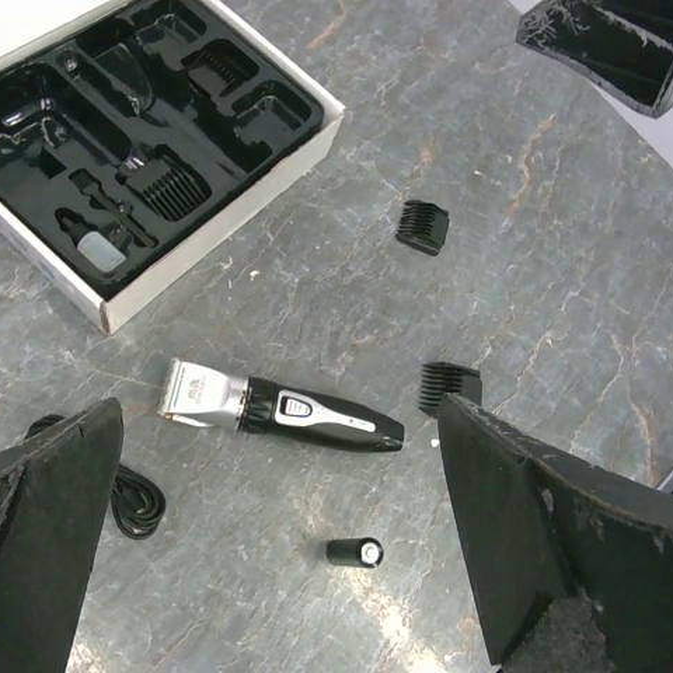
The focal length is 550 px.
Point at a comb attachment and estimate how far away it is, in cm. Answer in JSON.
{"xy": [422, 226], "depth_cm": 50.4}
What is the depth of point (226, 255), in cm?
46.6
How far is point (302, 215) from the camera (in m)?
0.50
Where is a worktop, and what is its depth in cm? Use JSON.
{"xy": [558, 253], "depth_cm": 54.4}
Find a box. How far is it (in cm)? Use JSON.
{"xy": [206, 229], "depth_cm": 41.6}
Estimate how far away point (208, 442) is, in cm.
40.8
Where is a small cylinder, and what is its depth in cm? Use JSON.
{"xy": [355, 554], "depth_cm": 34.3}
